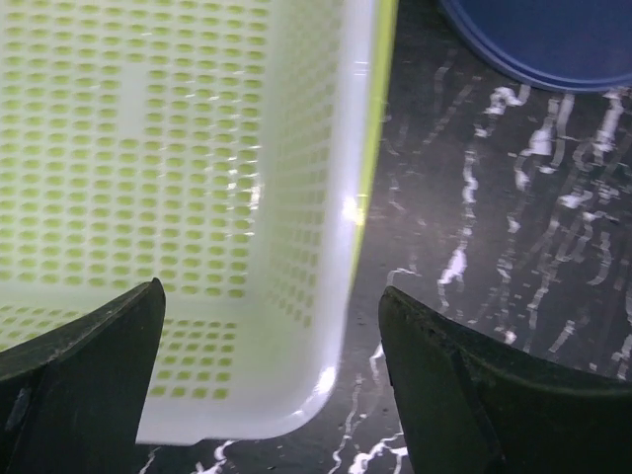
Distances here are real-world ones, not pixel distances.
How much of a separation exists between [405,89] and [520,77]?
0.081 metres

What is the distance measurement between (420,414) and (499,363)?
0.106 ft

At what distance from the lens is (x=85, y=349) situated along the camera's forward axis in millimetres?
86

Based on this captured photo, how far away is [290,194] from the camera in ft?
0.785

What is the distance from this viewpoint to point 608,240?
336mm

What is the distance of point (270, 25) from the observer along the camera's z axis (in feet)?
0.920

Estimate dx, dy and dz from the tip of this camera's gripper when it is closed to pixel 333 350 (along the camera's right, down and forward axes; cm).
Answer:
(2.4, 3.2, 4.9)

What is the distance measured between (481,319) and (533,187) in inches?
4.09

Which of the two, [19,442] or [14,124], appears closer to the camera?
[19,442]

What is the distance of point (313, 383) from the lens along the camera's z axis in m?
0.198

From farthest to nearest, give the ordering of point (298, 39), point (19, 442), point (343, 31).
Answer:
point (298, 39)
point (343, 31)
point (19, 442)

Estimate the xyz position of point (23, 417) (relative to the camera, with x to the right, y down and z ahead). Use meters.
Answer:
(-0.047, 0.029, 0.064)

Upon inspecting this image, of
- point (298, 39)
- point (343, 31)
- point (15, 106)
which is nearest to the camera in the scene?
point (343, 31)

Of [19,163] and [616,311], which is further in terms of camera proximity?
[616,311]

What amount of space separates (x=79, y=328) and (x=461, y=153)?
0.933ft

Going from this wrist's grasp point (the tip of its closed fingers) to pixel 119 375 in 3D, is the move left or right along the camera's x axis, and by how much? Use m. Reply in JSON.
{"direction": "left", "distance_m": 0.034}

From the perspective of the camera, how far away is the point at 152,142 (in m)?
0.278

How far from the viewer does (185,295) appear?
284 mm

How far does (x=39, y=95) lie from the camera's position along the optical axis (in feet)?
0.880

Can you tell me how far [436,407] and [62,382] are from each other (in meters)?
0.078

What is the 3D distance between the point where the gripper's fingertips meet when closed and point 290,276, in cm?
8.3

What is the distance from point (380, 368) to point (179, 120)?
0.226 metres

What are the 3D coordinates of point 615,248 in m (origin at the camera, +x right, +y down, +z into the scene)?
(0.222, 0.009, 0.337)

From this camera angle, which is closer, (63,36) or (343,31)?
(343,31)

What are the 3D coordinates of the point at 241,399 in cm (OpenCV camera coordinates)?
(-3.6, 7.9, 20.3)

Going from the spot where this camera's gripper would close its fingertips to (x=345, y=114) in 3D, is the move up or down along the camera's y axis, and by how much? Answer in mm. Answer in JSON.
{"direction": "up", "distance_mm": 76}

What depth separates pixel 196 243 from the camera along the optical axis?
11.16 inches
